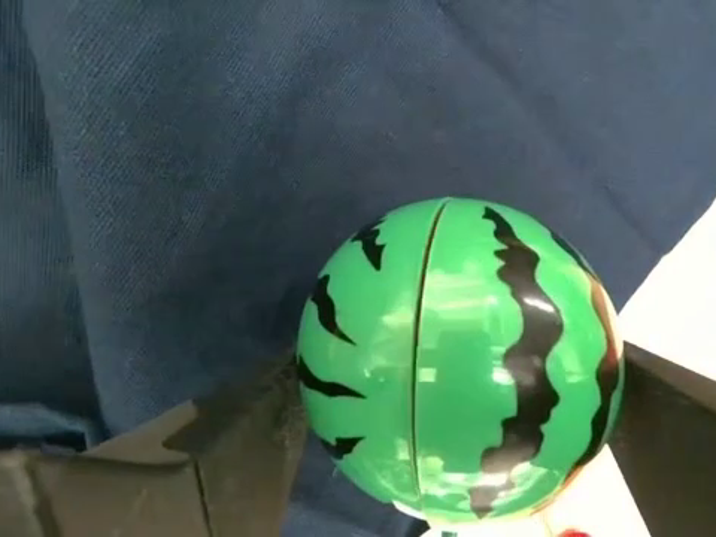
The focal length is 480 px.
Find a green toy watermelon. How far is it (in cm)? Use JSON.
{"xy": [460, 349], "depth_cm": 7.1}
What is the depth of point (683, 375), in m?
0.081
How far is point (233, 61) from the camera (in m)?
0.097
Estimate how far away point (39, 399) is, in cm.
10.2
